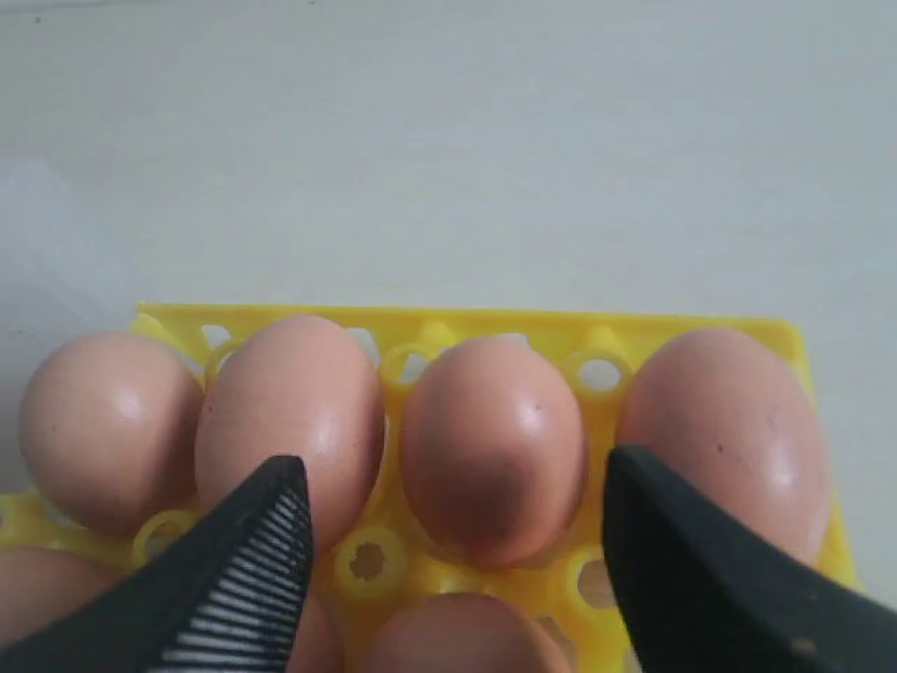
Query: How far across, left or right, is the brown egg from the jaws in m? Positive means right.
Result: +0.008
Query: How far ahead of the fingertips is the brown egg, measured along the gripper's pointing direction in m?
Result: 0.015
